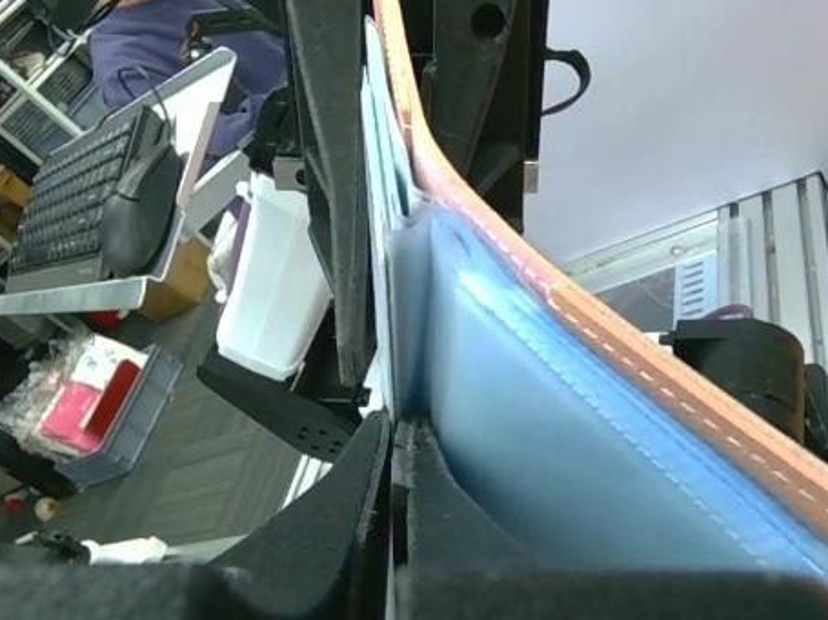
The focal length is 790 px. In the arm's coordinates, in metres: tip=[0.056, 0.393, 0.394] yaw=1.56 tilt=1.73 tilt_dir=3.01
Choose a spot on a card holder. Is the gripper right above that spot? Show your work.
Card holder: pixel (656, 457)
Going straight down, the gripper lands: below the image
Gap right in the image ≈ 0.048 m
Gap up in the image ≈ -0.039 m, ignoring height (the point only appears above the landing spot because of the viewpoint)
Image right, in the arm's axes = (cos(yaw), sin(yaw)) = (cos(1.56), sin(1.56)) = (0.011, 1.000)
Image up, in the arm's axes = (-sin(yaw), cos(yaw)) = (-1.000, 0.011)
Move = gap right × image right + gap up × image up = 0.048 × (0.011, 1.000) + (-0.039) × (-1.000, 0.011) = (0.040, 0.048) m
Goal = tip + move = (0.056, 0.393) + (0.040, 0.048) = (0.096, 0.441) m
Distance to move = √(0.040² + 0.048²) = 0.062 m
Lined up (within 0.02 m)? 0.062 ≥ 0.02, so no
